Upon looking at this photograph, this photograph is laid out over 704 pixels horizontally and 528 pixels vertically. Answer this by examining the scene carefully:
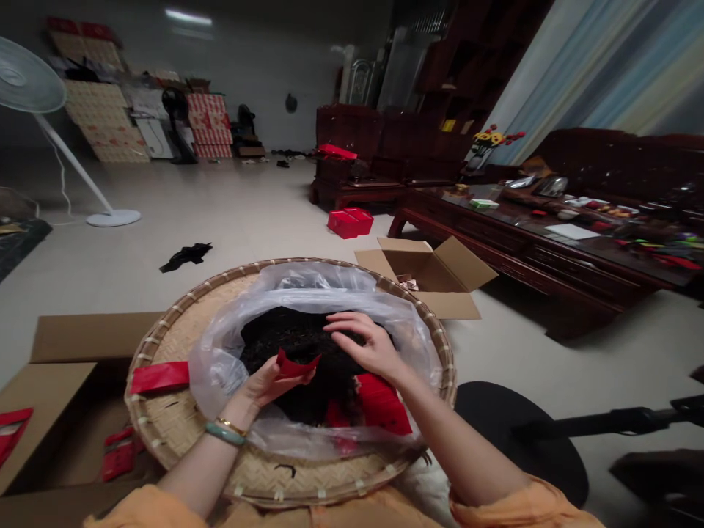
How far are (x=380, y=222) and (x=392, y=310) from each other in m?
1.778

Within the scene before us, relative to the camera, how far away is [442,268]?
1.223 metres

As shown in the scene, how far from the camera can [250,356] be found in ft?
1.456

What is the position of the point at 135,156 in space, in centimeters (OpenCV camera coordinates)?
(-363.7, -239.1, 340.1)

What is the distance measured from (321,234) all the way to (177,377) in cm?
159.3

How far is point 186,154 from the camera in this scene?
3.741 m

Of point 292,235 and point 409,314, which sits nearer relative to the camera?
point 409,314

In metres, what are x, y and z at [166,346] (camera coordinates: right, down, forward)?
(-0.440, 0.259, 0.492)

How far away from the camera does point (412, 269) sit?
148.1 centimetres

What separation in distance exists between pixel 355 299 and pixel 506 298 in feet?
4.366

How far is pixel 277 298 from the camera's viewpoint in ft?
1.442

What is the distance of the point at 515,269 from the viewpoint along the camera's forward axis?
4.448ft

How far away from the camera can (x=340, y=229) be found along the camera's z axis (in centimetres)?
185.4

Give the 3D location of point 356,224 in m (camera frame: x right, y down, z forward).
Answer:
(0.027, -0.423, 1.847)

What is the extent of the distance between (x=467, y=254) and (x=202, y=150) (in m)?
5.340

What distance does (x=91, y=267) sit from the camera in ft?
4.515

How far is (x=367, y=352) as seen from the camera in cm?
30.6

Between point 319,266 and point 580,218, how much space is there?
5.494 feet

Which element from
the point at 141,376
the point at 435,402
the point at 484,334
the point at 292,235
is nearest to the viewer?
the point at 435,402

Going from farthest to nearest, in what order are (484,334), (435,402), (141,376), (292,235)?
1. (292,235)
2. (484,334)
3. (141,376)
4. (435,402)

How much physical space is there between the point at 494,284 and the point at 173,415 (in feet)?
5.288

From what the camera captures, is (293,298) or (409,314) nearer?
(293,298)
